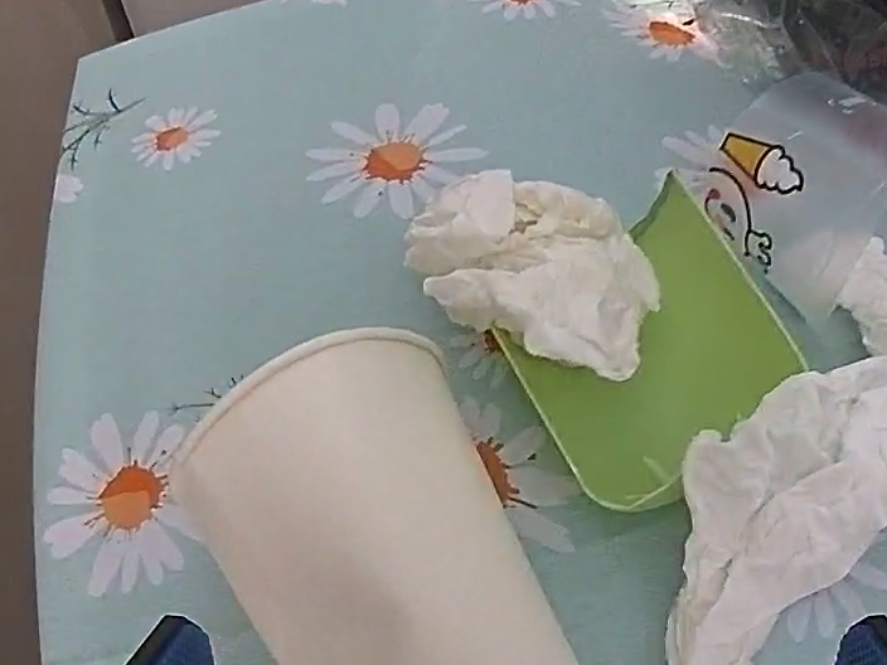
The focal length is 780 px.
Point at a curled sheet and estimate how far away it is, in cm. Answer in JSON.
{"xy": [547, 266], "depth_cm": 20.3}
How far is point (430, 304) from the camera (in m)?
0.254
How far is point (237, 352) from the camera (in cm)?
24.5
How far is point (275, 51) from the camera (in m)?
0.321
